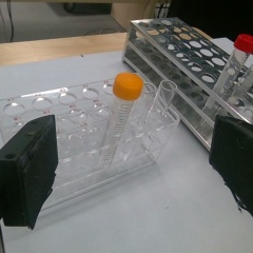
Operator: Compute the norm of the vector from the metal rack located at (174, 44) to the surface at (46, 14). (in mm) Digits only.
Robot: 2041
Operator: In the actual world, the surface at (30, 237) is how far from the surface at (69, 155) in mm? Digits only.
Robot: 82
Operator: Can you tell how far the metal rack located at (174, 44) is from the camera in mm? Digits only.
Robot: 329
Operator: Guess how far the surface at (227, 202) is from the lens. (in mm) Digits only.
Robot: 258
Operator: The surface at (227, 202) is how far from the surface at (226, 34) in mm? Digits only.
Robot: 1147
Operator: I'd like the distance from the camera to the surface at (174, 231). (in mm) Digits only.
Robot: 222
